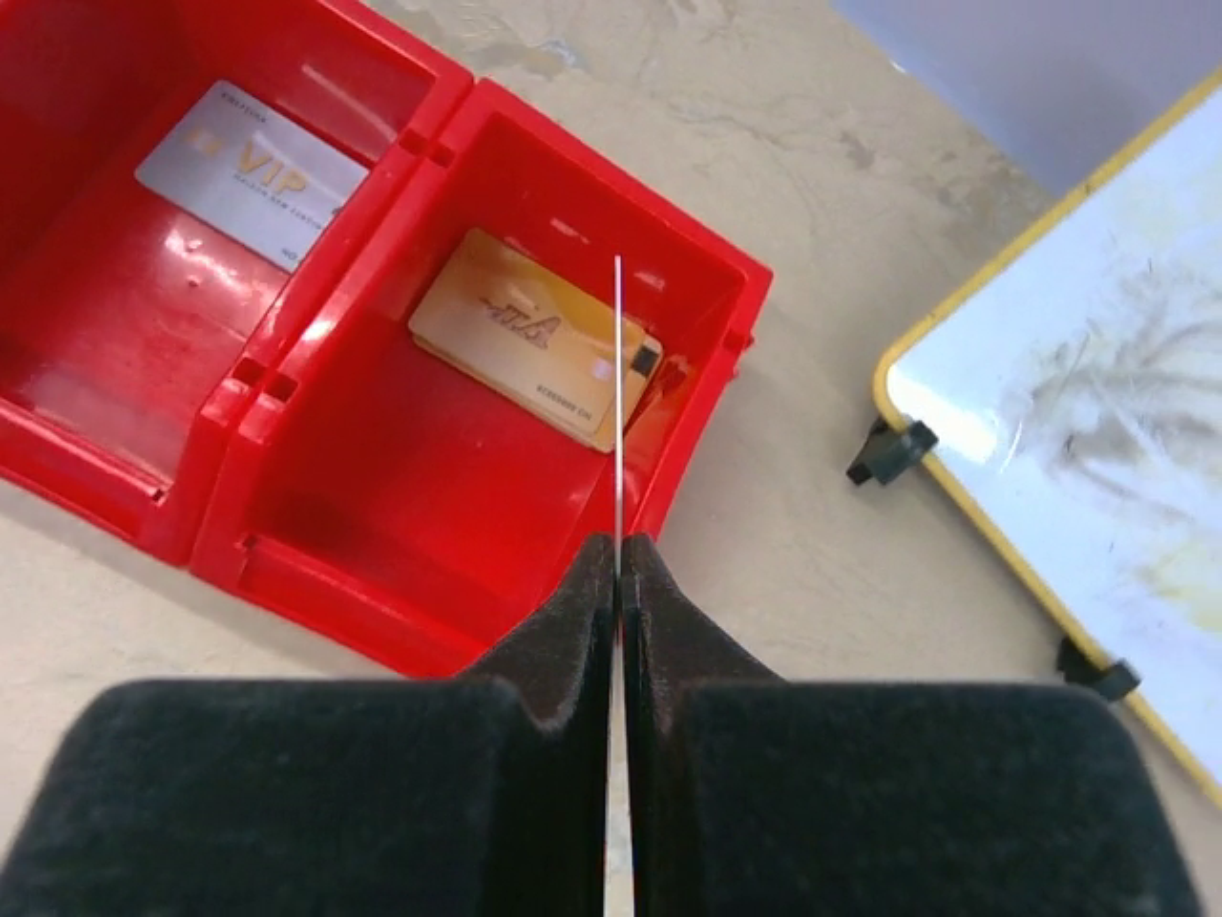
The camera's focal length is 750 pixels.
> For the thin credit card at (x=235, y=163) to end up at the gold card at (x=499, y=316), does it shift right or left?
right
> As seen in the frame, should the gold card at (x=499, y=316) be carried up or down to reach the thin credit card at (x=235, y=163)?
up
